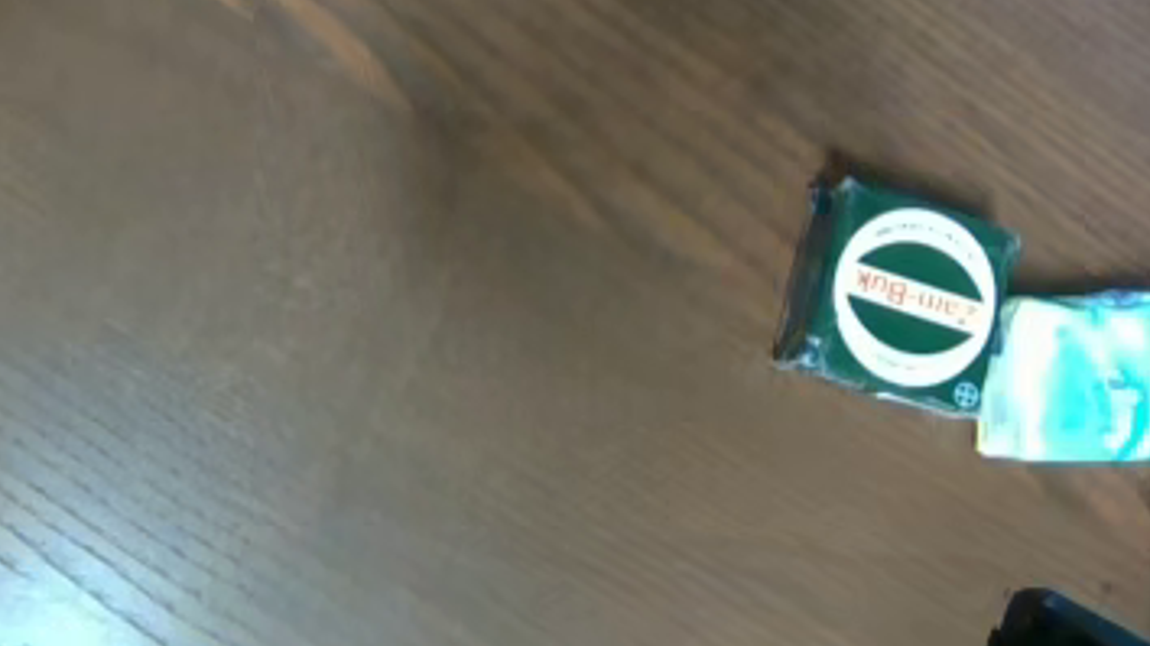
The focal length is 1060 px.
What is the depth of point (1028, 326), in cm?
33.5
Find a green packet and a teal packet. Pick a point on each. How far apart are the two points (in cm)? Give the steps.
Green packet: at (898, 284), depth ~ 33.0 cm
Teal packet: at (1099, 394), depth ~ 33.2 cm
Gap across the image ~ 7.4 cm
Depth gap = 33.2 - 33.0 = 0.2 cm
Straight-line distance = sqrt(gap across the image**2 + depth gap**2) = sqrt(7.4**2 + 0.2**2) = 7.4 cm
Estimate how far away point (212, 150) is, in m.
0.328
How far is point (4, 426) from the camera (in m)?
0.312
